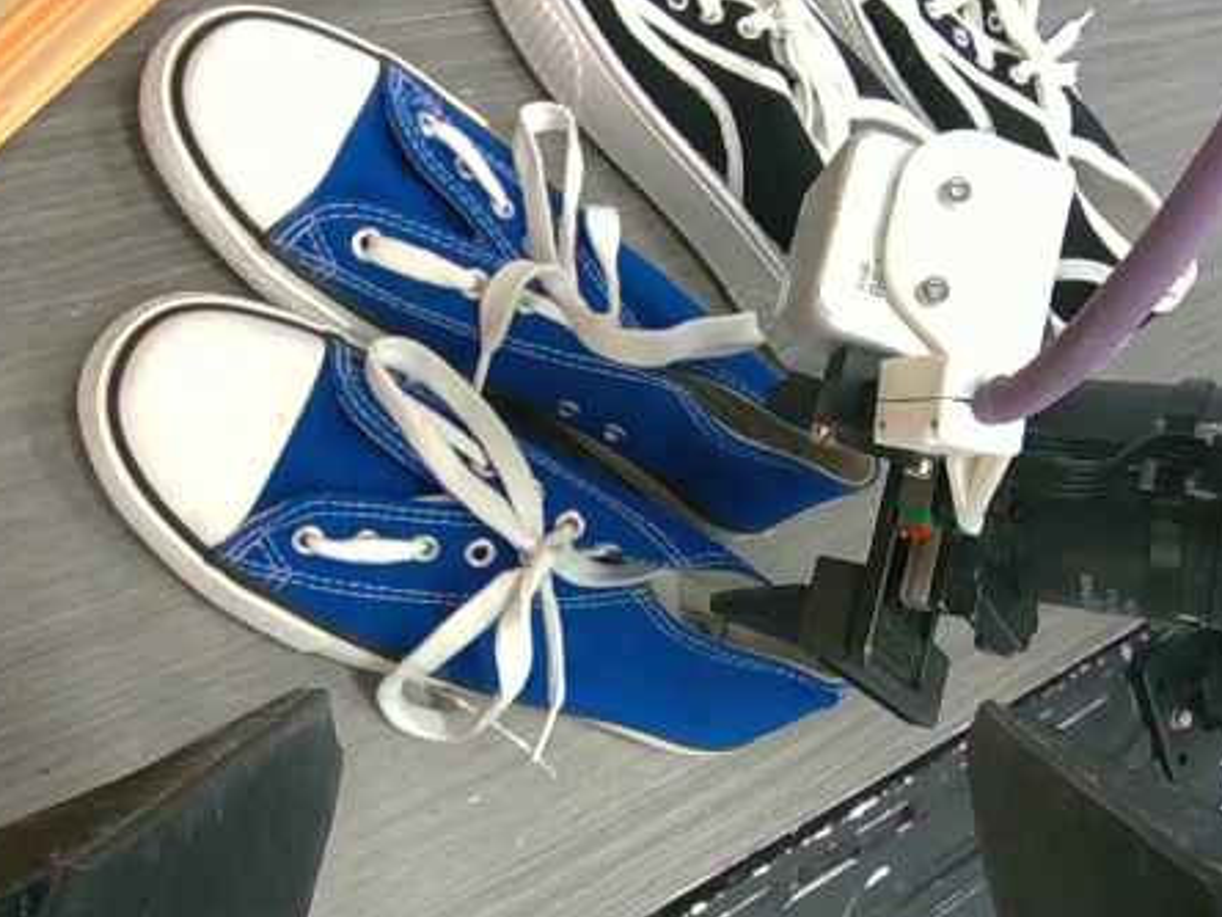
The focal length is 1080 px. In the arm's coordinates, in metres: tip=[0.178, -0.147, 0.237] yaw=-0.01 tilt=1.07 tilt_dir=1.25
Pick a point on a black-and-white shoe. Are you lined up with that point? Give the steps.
Black-and-white shoe: at (937, 4)
Spot straight below the gripper: (314, 706)
Offset right in the image ~ 0.220 m
Offset up in the image ~ 0.286 m
Image right, in the arm's axes = (cos(yaw), sin(yaw)) = (cos(-0.01), sin(-0.01)) = (1.000, -0.010)
Image up, in the arm's axes = (-sin(yaw), cos(yaw)) = (0.010, 1.000)
Move = offset right * image right + offset up * image up = 0.220 * (1.000, -0.010) + 0.286 * (0.010, 1.000) = (0.223, 0.284) m
New position = tip + move = (0.178, -0.147) + (0.223, 0.284) = (0.401, 0.137) m
Length of the move = sqrt(0.223**2 + 0.284**2) = 0.361 m
Lined up (within 0.02 m)? 0.361 >= 0.02, so no
